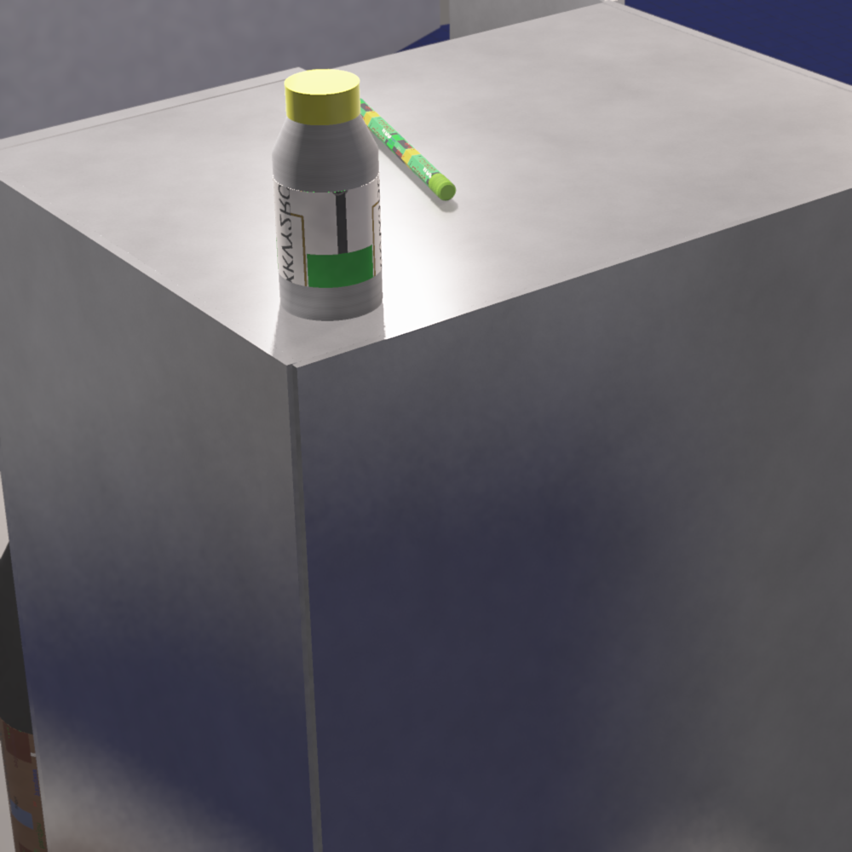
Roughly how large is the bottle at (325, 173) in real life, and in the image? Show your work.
Real size ≈ 10.2 cm
Opposite edges: (321, 69), (332, 321)
Apparent size = √((332 - 321)² + (321 - 69)²) = 252 px
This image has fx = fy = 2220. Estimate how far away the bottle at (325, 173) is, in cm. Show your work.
Depth = focal length · real size / apparent size = 2220 · 10.2 / 252 = 89.9 cm
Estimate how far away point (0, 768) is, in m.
1.623
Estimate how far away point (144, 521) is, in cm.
103.9
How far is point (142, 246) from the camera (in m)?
0.988
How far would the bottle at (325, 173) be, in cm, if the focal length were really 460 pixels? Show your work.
Depth = focal length · real size / apparent size = 460 · 10.2 / 252 = 18.6 cm
